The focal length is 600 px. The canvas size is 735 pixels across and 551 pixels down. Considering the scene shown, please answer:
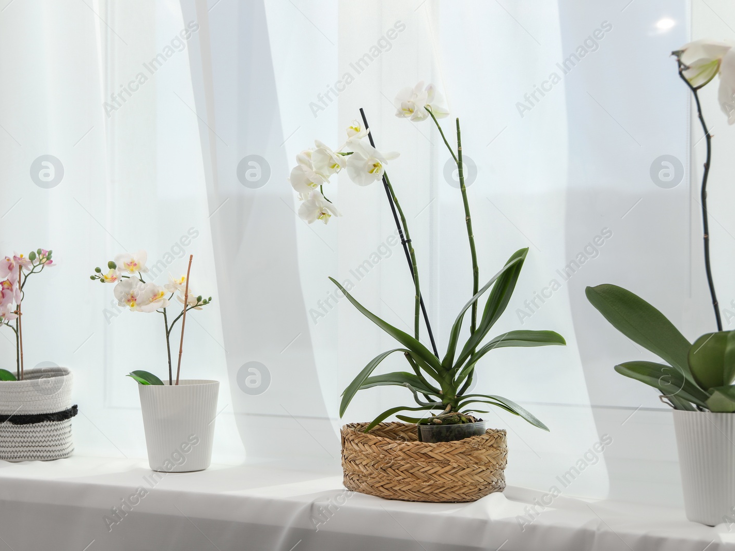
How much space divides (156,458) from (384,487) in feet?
1.59

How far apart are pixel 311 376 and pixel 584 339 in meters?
0.53

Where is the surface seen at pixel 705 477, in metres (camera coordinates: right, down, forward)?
(0.46, 0.28, 0.83)

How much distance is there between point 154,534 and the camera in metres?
1.08

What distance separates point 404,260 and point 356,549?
0.52 meters

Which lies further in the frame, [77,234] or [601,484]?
[77,234]

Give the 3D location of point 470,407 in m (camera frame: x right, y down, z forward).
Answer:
(0.20, 0.26, 1.17)

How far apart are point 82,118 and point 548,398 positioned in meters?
1.19

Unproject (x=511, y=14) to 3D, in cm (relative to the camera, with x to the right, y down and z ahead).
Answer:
(27, -49, 112)

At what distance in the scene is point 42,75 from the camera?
1410mm

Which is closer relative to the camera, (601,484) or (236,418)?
(601,484)

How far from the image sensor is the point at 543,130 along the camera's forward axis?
1102mm

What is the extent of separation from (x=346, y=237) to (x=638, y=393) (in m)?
0.60

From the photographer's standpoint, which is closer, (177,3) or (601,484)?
(601,484)

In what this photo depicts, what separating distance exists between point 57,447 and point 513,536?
972mm

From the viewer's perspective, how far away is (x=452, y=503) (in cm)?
95

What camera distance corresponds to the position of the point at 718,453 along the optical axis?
0.81 m

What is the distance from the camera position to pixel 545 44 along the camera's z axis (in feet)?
3.62

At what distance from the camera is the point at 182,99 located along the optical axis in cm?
134

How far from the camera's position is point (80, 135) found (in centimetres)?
139

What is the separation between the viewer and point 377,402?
1.18 meters
